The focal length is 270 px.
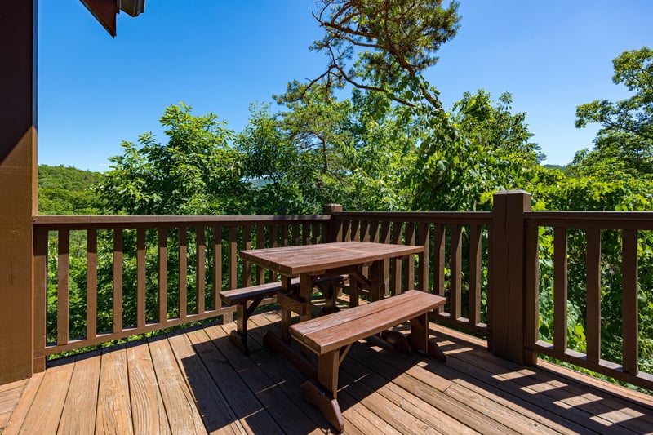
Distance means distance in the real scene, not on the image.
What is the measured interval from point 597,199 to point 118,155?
9431 millimetres

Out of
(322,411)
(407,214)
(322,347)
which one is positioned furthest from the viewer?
(407,214)

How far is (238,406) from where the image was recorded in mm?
1431

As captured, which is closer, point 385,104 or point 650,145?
point 385,104

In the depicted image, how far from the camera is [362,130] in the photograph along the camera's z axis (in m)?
12.8

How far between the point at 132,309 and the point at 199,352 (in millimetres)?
6662

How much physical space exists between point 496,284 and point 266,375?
1.70m

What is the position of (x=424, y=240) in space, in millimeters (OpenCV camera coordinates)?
(889, 208, 2457)

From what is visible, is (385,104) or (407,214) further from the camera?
(385,104)

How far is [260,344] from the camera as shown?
7.06ft

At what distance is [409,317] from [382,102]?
263cm

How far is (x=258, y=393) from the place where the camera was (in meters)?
1.53

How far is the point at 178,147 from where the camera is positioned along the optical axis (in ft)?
22.3

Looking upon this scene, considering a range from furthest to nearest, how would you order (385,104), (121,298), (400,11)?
1. (400,11)
2. (385,104)
3. (121,298)

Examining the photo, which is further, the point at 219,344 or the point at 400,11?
the point at 400,11

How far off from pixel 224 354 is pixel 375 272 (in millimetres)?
1285

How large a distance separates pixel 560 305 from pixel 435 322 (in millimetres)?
1159

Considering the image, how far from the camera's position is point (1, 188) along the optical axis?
1.58 m

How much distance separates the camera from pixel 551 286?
2701mm

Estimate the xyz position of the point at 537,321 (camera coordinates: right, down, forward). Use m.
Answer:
(1.39, 0.68, 1.77)

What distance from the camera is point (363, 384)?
161 cm

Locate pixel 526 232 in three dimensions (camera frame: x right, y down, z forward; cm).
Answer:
(134, 10, 180)

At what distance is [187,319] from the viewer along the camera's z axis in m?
2.36
